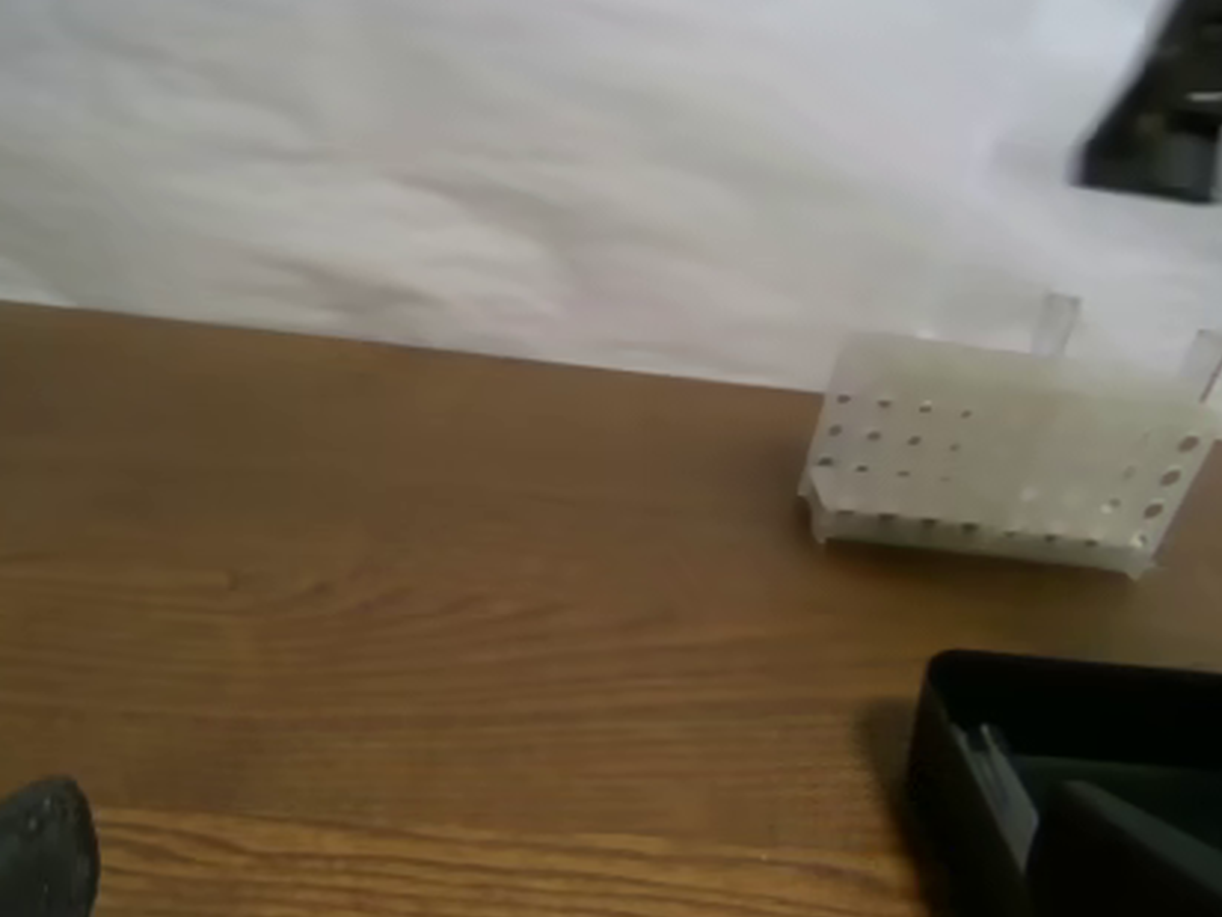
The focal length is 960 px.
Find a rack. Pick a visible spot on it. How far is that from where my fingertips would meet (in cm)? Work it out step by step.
Where the fingertips would meet: at (559, 841), depth ≈ 9.7 cm
Rack: at (1006, 458), depth ≈ 46.4 cm
Forward = object depth - fingertip depth = 46.4 - 9.7 = 36.7 cm
Right of the fingertips ≈ 21.7 cm
Down from the fingertips ≈ -5.0 cm
Straight-line distance = sqrt(forward^2 + right^2 + down^2) = sqrt(36.7^2 + 21.7^2 + (-5.0)^2) = 42.9 cm
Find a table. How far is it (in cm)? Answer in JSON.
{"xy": [220, 603], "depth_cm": 38.4}
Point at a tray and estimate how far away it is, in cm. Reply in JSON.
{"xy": [1110, 687], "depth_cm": 34.9}
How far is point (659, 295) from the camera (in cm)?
61.5
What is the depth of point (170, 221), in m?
0.587
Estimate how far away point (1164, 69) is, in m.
0.307
